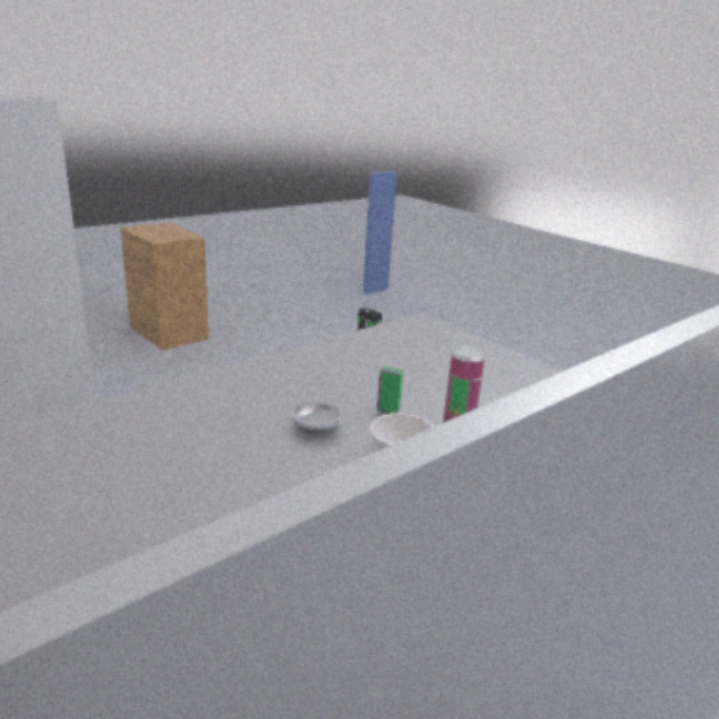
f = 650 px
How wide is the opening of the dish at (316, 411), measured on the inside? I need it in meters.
0.08
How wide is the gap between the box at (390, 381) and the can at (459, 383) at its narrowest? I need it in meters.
0.08
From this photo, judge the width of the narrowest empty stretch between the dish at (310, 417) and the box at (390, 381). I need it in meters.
0.07
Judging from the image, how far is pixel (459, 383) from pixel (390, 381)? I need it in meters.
0.12
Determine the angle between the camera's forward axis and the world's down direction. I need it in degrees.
66
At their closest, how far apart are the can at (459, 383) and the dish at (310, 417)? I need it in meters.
0.17
